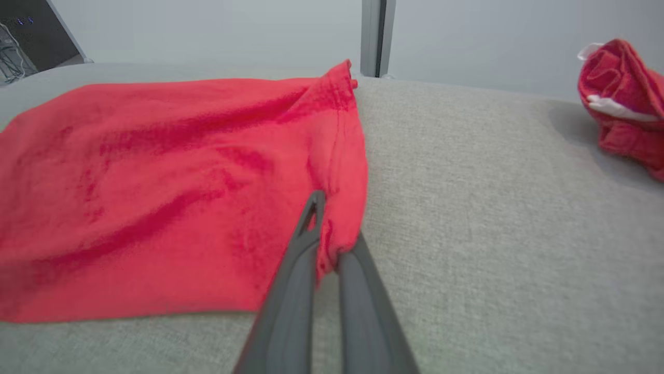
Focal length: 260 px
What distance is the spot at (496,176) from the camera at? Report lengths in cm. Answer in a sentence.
Looking through the camera, the spot at (496,176) is about 16.9 cm away.

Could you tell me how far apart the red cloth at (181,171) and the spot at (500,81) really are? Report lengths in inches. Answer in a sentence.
The Euclidean distance from the red cloth at (181,171) to the spot at (500,81) measures 23.1 in.

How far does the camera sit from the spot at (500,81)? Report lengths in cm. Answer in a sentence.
From the viewpoint of this photo, the spot at (500,81) is 49.7 cm away.

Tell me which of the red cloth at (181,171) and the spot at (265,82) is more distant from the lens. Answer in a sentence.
As for the red cloth at (181,171) and the spot at (265,82), the farther away is the spot at (265,82).

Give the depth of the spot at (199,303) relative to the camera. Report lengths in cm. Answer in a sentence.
From the viewpoint of this photo, the spot at (199,303) is 11.8 cm away.

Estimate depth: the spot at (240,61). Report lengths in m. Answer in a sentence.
The spot at (240,61) lies at roughly 0.652 m from the camera.

